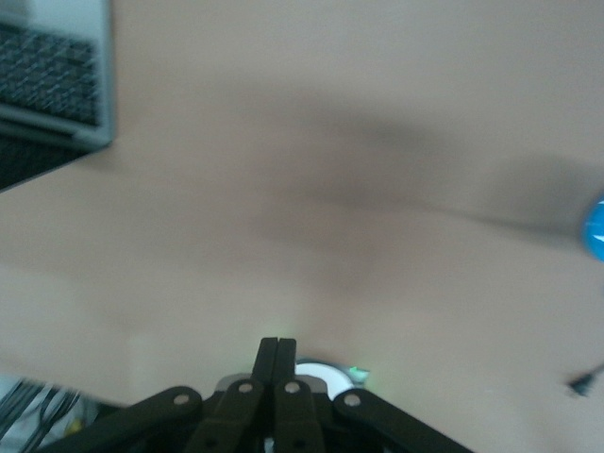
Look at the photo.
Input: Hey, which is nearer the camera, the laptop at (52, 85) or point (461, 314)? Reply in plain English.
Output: Comparing the laptop at (52, 85) and point (461, 314), the smaller distance from the camera belongs to the laptop at (52, 85).
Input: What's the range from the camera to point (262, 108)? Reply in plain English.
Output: The camera depth at point (262, 108) is 44.3 centimeters.
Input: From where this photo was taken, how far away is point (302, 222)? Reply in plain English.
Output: Point (302, 222) lies at roughly 51.6 centimeters from the camera.
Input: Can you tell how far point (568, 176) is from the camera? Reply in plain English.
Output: In camera coordinates, point (568, 176) has a depth of 45.5 centimeters.
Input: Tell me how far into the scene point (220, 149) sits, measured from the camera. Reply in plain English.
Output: In this image, the depth of point (220, 149) is roughly 47.2 centimeters.
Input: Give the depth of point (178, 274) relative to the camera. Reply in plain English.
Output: In camera coordinates, point (178, 274) has a depth of 57.7 centimeters.
